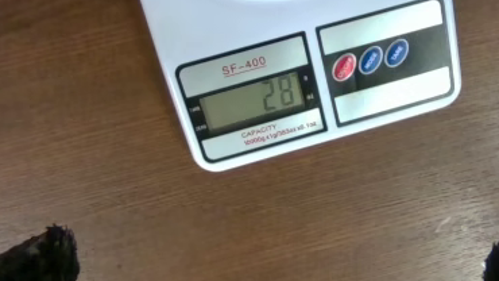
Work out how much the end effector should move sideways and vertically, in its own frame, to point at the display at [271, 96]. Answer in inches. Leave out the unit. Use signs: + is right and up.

[-0.3, -1.0]

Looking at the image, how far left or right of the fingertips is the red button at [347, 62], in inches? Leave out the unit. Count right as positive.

+1.2

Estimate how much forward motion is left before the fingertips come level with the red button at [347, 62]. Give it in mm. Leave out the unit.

145

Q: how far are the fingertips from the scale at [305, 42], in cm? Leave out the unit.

14.4

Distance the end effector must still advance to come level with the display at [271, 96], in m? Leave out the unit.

0.137

